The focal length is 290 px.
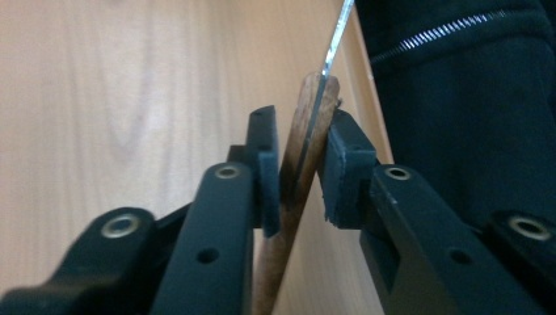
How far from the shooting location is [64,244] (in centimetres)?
14.6

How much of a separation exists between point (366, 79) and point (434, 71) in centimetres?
4.1

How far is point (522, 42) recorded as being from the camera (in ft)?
0.471

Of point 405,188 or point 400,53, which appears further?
point 400,53

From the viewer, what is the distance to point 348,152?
7.7 cm

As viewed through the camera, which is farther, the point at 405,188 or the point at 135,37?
the point at 135,37

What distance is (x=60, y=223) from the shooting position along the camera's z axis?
0.148 meters

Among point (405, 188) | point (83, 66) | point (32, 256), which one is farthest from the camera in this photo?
point (83, 66)

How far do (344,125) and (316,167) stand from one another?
1.6cm

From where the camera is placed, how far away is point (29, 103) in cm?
15.9

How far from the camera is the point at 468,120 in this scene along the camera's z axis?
0.523ft

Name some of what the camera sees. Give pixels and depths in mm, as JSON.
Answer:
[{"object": "wooden handle", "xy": [298, 163], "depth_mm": 91}]

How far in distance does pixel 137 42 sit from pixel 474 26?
0.618ft

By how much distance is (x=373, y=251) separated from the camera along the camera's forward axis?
0.245 ft

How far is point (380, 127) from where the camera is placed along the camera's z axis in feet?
0.516

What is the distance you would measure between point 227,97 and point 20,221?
0.126 meters

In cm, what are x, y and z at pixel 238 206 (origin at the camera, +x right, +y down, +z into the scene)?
(-0.9, 1.1, 6.3)

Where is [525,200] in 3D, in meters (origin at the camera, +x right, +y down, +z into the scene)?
(0.131, 0.023, 0.150)
